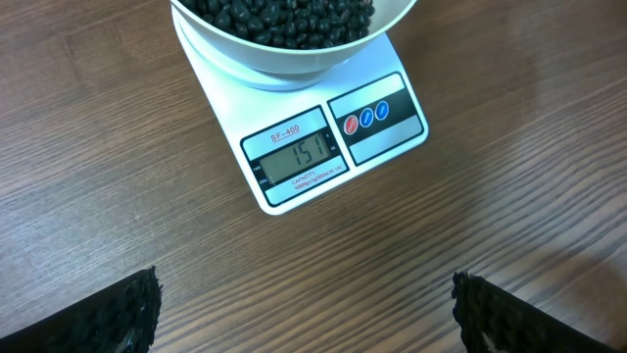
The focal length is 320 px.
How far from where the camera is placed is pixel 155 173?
0.784 feet

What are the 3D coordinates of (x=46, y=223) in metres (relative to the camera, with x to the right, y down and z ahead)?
(-0.190, 0.032, 0.223)

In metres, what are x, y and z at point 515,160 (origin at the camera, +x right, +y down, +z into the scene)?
(0.187, -0.016, 0.294)

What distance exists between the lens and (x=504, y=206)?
0.940ft

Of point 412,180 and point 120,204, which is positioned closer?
point 120,204

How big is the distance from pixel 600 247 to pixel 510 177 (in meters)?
0.112

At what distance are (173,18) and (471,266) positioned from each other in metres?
0.311

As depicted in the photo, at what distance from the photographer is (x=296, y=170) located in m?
0.239

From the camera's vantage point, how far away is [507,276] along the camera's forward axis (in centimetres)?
28.0

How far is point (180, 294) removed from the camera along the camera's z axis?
0.233 meters

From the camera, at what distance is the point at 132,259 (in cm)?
23.0

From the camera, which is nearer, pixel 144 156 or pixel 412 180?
pixel 144 156

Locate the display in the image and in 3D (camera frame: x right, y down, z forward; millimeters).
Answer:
[296, 163], at (-14, -10, 239)

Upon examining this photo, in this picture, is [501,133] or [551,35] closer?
[501,133]

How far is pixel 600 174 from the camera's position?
1.011ft

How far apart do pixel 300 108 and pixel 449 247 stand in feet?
0.566

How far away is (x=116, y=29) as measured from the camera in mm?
246

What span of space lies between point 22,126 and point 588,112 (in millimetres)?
493
